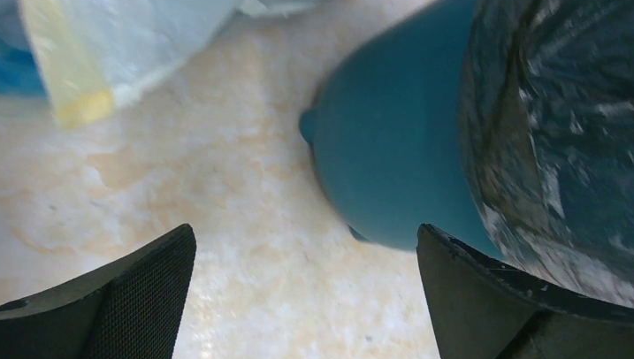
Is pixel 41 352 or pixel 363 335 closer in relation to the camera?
pixel 41 352

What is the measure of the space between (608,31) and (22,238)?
30.5cm

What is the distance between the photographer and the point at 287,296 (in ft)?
1.067

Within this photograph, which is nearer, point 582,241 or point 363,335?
point 582,241

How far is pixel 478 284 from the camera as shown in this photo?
0.096 meters

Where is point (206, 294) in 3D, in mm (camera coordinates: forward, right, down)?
(279, -82, 86)

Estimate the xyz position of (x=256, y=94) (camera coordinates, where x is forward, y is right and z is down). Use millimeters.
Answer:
(328, -52, -73)

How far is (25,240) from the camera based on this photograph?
0.213m

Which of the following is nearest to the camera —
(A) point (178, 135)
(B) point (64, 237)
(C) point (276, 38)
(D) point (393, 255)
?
(B) point (64, 237)

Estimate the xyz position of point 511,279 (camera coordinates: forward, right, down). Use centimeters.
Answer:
(9.6, 4.9, 2.5)

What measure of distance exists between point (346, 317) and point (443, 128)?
0.222m

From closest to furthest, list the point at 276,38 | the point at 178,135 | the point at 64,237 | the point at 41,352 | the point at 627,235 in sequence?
the point at 41,352 < the point at 627,235 < the point at 64,237 < the point at 178,135 < the point at 276,38

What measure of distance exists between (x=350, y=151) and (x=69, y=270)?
0.660 ft

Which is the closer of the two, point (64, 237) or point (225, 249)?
point (64, 237)

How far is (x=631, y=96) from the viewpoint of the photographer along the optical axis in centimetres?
14.7

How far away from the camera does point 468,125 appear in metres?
0.194

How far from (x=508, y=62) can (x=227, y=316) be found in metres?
0.248

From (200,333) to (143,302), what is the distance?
19.4 centimetres

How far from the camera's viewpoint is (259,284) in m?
0.309

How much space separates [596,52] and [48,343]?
20.0 cm

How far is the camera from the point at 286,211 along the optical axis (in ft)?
1.096

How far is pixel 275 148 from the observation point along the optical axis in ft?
1.096

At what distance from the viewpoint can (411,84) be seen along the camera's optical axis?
24.2 cm
